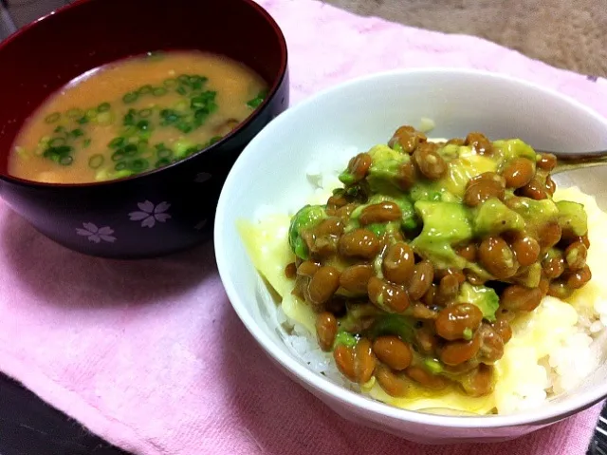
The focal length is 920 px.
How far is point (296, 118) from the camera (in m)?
0.350
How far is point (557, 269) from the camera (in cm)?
29.8
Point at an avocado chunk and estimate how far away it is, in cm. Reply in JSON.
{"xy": [442, 232], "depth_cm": 28.5}
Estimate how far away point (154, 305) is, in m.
0.360
